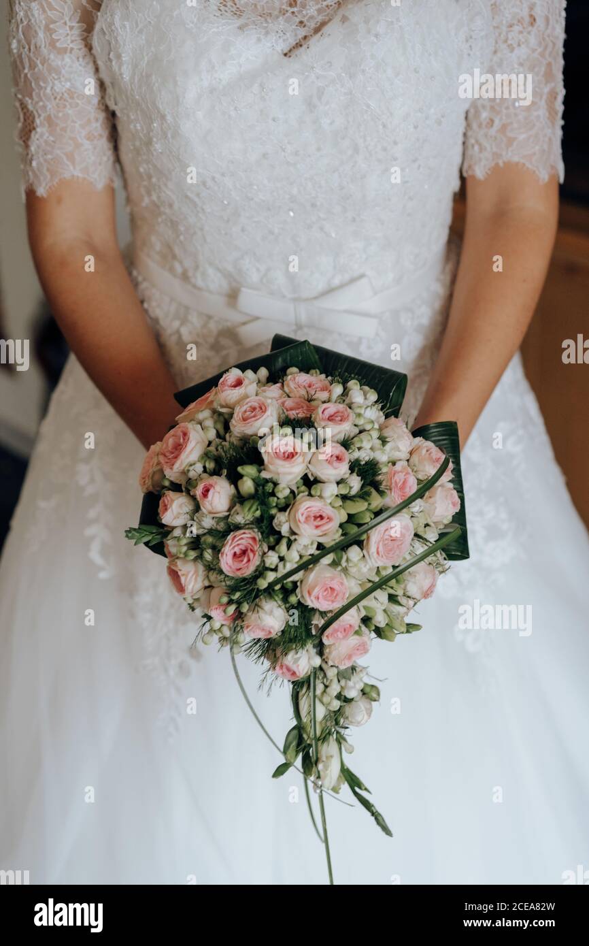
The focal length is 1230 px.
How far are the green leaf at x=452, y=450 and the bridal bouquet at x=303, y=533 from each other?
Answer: 213 mm
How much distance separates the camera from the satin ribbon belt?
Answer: 1221 mm
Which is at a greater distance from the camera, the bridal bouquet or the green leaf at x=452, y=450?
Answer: the green leaf
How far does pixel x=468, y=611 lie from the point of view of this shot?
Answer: 1213 mm
